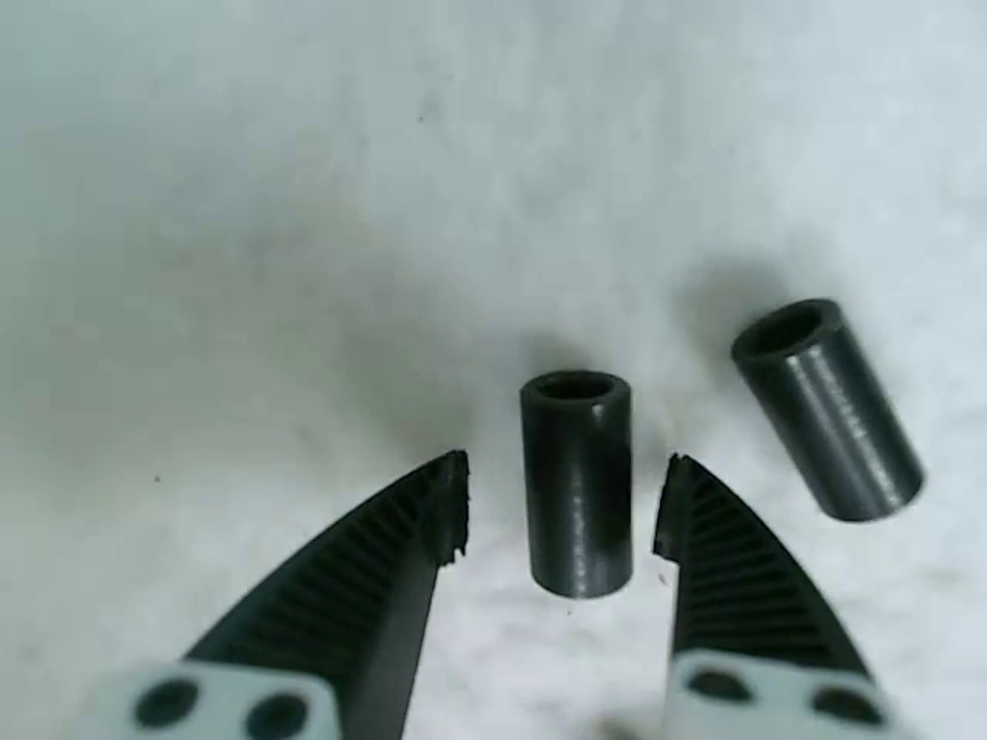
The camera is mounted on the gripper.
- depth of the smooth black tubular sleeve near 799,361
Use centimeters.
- 10.1 cm
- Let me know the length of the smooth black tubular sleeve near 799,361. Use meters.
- 0.035 m
